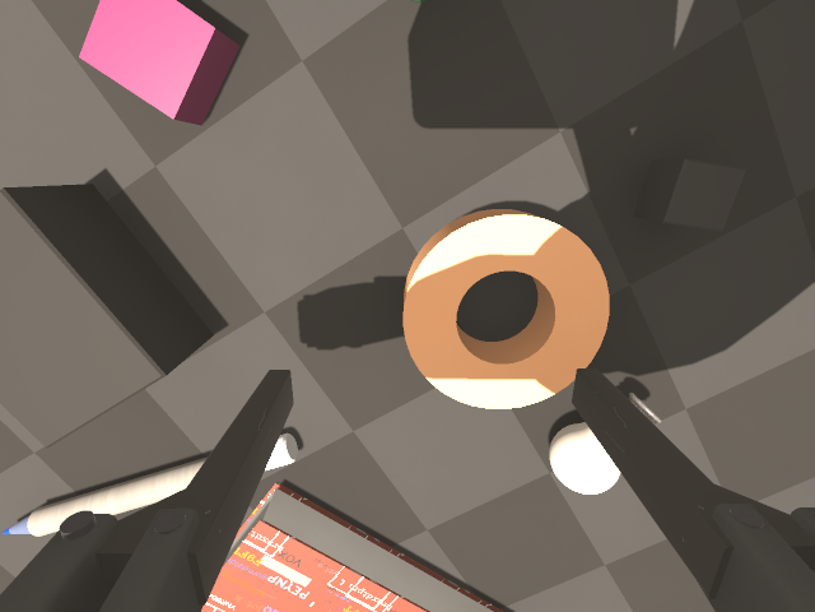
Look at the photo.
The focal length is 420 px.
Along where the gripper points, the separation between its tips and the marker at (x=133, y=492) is 0.9 in.
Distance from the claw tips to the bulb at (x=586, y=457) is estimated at 2.6 in.
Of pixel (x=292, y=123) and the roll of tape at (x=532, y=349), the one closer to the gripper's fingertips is the roll of tape at (x=532, y=349).
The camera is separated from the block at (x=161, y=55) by 4.5 in.
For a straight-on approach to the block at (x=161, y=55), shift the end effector 2.9 in to the left and 3.6 in up.
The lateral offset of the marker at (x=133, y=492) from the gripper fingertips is 4.6 in to the left.
